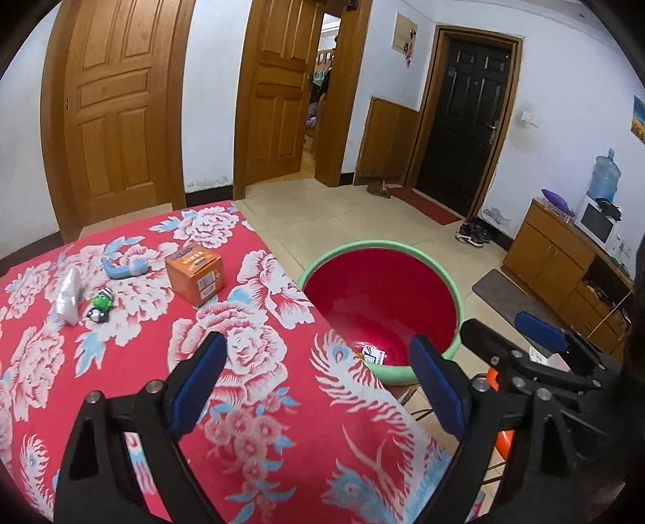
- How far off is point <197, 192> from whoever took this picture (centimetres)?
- The depth is 146.8 centimetres.
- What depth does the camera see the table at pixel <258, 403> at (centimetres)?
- 16.9 centimetres, roughly.
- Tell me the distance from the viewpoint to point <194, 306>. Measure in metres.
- Roughly 0.232 metres.
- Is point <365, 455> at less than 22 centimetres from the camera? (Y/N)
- Y
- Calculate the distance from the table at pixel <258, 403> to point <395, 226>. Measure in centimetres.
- Roughly 168.1 centimetres.
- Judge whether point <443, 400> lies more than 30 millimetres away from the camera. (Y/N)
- Y
